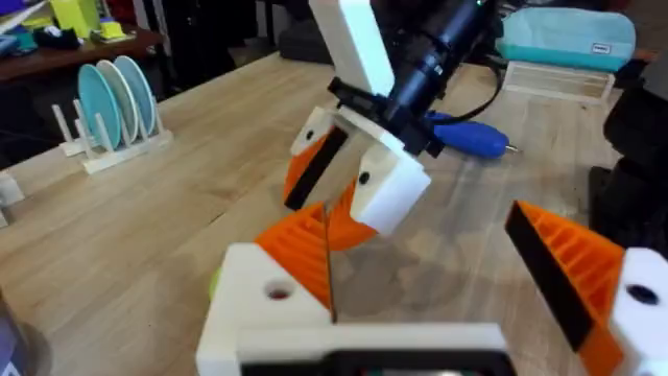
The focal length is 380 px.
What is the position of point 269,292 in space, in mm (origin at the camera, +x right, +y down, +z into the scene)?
(-23, 38, 142)

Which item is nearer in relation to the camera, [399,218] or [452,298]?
[399,218]

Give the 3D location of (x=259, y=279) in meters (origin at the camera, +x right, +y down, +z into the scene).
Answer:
(-0.027, 0.033, 0.145)

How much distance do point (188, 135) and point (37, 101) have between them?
3.731ft

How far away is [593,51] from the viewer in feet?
2.293

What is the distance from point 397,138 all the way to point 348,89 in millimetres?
68

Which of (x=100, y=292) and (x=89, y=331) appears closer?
(x=89, y=331)

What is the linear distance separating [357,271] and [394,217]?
0.130 meters

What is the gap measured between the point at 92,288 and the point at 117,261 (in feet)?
0.114

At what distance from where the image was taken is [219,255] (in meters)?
0.392

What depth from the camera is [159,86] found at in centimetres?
265.2

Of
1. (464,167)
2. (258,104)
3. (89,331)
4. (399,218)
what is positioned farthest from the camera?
(258,104)

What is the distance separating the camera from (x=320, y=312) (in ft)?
0.424

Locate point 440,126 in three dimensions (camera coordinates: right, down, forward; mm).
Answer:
(162, -96, 562)

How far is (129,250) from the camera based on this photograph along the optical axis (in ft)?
1.299

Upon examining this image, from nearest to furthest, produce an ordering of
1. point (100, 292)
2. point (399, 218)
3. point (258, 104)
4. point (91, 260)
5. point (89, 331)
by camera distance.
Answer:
point (399, 218), point (89, 331), point (100, 292), point (91, 260), point (258, 104)

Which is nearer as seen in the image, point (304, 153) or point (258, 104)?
point (304, 153)

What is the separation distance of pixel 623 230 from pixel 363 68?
0.342 meters

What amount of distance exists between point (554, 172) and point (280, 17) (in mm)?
2646

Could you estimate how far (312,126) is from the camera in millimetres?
361

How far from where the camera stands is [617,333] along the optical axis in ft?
0.376

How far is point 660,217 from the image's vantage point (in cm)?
38.3

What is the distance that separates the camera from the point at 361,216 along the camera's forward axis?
0.832 ft
